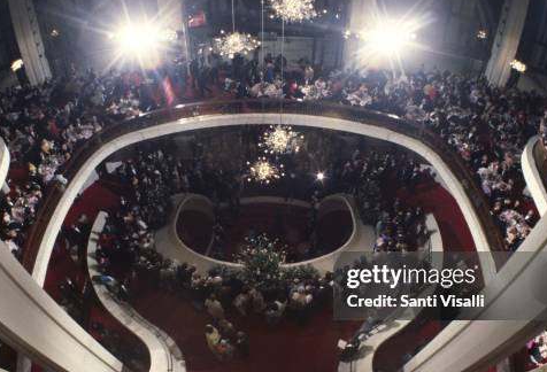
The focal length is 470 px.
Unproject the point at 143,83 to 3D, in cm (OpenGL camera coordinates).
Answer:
(-417, 328, -1500)

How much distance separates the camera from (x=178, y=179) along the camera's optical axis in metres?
14.8

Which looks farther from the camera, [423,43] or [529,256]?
[423,43]

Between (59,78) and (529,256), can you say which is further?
(59,78)

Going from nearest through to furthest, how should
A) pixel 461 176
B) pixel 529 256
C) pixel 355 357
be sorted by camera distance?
pixel 529 256
pixel 355 357
pixel 461 176

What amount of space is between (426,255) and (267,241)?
4487 mm

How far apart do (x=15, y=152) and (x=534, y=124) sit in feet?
44.2

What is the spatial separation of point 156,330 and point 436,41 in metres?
13.0

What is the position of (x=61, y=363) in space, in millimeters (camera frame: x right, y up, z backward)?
(-3170, -2655, -6822)

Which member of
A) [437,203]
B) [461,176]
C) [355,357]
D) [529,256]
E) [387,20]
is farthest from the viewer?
[387,20]

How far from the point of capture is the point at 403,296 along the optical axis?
10839 mm

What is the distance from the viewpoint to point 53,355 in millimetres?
6631

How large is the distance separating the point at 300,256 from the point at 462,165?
5.26m

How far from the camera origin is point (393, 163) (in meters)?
15.2

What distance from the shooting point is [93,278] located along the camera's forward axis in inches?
435

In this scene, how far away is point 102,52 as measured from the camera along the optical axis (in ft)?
54.9

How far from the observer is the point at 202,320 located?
10.5m

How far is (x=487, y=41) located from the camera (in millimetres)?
15132

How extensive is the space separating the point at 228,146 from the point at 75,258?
707 cm

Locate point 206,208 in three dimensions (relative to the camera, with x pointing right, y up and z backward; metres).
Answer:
(-2.23, -0.75, -15.42)

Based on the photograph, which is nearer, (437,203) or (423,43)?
(437,203)

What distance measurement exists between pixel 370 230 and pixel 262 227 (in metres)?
3.62

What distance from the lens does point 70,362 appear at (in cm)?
724
